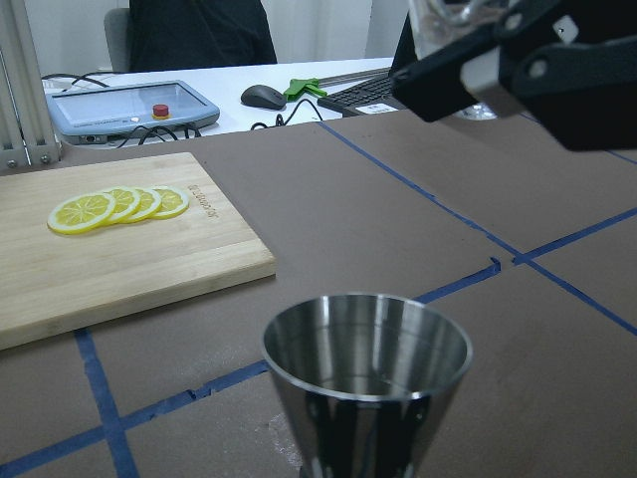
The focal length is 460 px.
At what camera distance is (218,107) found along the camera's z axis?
3.112 feet

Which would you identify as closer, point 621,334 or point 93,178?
point 621,334

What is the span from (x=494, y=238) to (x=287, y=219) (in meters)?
0.222

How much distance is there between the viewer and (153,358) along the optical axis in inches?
12.64

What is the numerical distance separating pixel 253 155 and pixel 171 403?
15.09 inches

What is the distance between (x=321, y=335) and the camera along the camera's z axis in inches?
5.39

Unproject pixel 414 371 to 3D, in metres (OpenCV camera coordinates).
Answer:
(0.028, 0.038, 0.134)

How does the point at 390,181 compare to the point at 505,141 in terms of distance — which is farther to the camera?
the point at 505,141

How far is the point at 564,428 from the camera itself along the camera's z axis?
30.5 cm

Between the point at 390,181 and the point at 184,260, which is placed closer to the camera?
the point at 184,260

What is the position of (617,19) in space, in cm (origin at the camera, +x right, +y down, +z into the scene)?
(7.3, -5.5, 11.3)

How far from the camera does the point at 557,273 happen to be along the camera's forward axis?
453mm

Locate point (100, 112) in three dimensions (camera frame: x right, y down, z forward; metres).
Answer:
(-0.416, -0.246, 0.877)

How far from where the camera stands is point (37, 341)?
323 millimetres

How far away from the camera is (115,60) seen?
147.1 centimetres

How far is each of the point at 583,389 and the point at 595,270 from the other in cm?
17.3

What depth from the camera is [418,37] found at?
148 mm

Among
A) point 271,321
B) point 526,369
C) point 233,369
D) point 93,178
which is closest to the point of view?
point 271,321

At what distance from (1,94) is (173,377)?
1.196ft

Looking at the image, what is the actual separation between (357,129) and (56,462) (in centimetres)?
58.9

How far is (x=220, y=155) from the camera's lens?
0.599 metres

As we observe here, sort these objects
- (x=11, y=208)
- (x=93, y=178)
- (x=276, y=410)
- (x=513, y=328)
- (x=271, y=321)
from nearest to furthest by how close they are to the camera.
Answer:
(x=271, y=321) → (x=276, y=410) → (x=513, y=328) → (x=11, y=208) → (x=93, y=178)

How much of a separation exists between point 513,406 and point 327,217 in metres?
0.261
